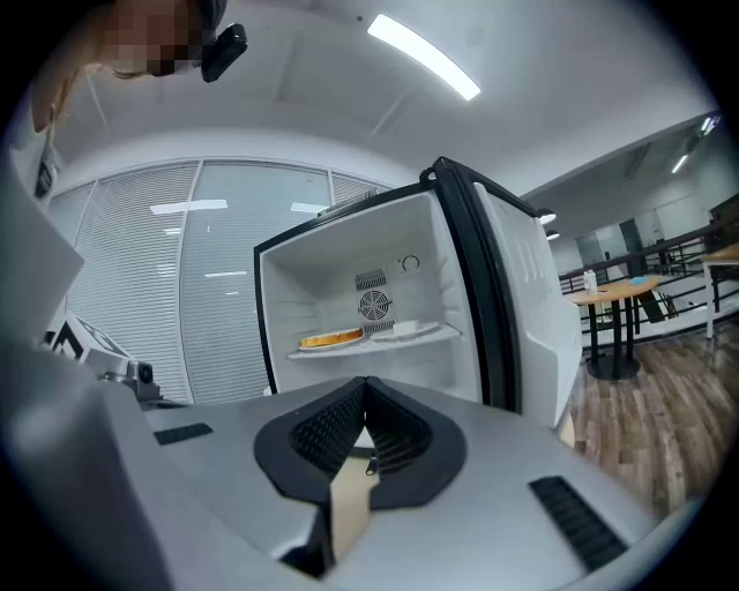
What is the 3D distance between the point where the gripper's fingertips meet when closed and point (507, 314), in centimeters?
19.5

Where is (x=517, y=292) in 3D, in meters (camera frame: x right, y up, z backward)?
(0.194, 0.003, -0.187)

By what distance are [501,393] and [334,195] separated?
1716 millimetres

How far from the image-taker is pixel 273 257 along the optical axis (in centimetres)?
37.0

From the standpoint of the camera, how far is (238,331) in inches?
35.20

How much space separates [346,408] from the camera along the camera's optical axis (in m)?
0.083

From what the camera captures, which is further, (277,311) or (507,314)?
(277,311)

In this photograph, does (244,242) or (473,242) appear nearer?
(473,242)

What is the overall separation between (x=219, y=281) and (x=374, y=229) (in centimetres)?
106.8

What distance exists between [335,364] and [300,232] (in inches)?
15.27

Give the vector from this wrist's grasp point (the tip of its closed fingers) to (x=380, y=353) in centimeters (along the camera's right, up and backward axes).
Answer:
(4.1, -11.4, -37.3)

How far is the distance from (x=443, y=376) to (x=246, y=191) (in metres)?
1.639

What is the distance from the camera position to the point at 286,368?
35.5 centimetres

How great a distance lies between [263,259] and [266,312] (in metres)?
0.121

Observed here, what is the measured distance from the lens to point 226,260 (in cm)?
92.4

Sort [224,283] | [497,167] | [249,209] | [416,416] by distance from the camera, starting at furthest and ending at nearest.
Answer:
[497,167] > [249,209] > [224,283] > [416,416]

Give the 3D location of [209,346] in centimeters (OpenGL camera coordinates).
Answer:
(-91.8, -30.2, -78.3)

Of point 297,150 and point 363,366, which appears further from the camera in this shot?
point 297,150

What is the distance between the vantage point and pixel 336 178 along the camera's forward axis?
4.990ft

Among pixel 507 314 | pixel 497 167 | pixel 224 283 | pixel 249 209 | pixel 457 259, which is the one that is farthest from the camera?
pixel 497 167

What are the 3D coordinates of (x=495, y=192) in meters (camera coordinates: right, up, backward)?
(0.236, 0.190, -0.254)

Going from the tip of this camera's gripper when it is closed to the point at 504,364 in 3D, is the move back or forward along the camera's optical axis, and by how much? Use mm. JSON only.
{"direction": "forward", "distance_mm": 74}

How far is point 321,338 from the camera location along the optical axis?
0.387 meters

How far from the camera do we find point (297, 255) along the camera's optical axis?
386 mm

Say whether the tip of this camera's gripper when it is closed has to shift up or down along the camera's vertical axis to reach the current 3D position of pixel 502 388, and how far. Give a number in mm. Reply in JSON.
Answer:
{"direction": "down", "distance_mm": 69}

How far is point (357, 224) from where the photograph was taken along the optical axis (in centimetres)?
32.0

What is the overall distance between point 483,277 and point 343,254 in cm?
32.8
